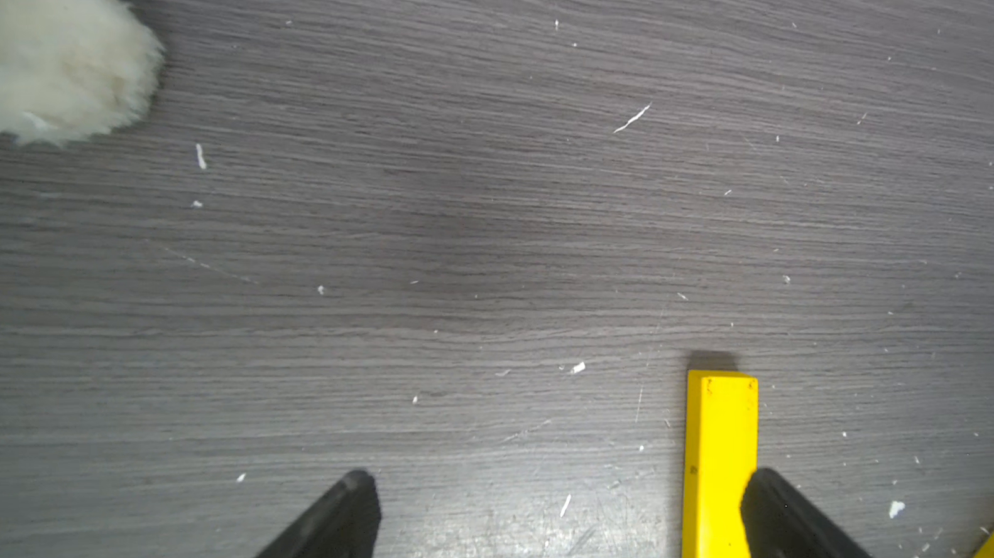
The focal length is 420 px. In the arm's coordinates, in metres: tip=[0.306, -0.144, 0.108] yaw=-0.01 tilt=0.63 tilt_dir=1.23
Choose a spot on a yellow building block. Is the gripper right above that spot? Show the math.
Yellow building block: at (724, 395)
Where the gripper would land: (500, 407)
Gap right in the picture ≈ 0.099 m
Gap up in the picture ≈ 0.004 m
Picture right, in the arm's axes = (cos(yaw), sin(yaw)) = (cos(-0.01), sin(-0.01)) = (1.000, -0.010)
Picture up, in the arm's axes = (-sin(yaw), cos(yaw)) = (0.010, 1.000)
Move = gap right · picture right + gap up · picture up = 0.099 · (1.000, -0.010) + 0.004 · (0.010, 1.000) = (0.099, 0.003) m
New position = tip + move = (0.306, -0.144) + (0.099, 0.003) = (0.405, -0.141) m
Distance to move = √(0.099² + 0.003²) = 0.099 m
Lined up (within 0.02 m)? 0.099 ≥ 0.02, so no
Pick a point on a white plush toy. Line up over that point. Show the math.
White plush toy: at (49, 58)
Where the gripper would land: (500, 407)
Gap right in the picture ≈ -0.156 m
Gap up in the picture ≈ 0.117 m
Picture right, in the arm's axes = (cos(yaw), sin(yaw)) = (cos(-0.01), sin(-0.01)) = (1.000, -0.010)
Picture up, in the arm's axes = (-sin(yaw), cos(yaw)) = (0.010, 1.000)
Move = gap right · picture right + gap up · picture up = -0.156 · (1.000, -0.010) + 0.117 · (0.010, 1.000) = (-0.155, 0.119) m
New position = tip + move = (0.306, -0.144) + (-0.155, 0.119) = (0.151, -0.025) m
Distance to move = √((-0.155)² + 0.119²) = 0.195 m
Already lined up (within 0.02 m)? 0.195 ≥ 0.02, so no
